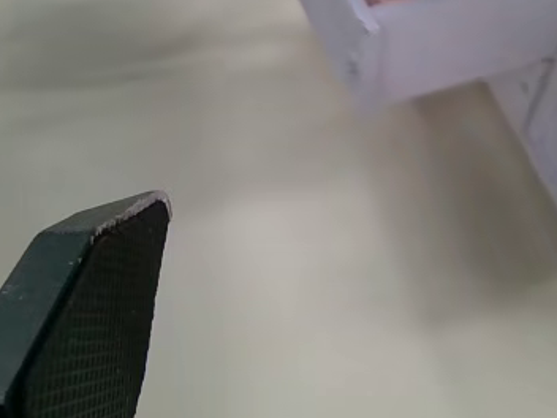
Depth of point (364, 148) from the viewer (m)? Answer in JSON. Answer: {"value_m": 0.292}
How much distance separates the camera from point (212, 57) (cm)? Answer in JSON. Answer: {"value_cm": 32.5}
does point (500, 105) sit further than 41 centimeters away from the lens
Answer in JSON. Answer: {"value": false}
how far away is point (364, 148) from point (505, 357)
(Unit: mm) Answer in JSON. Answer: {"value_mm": 111}
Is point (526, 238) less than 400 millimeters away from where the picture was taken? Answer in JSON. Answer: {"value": true}
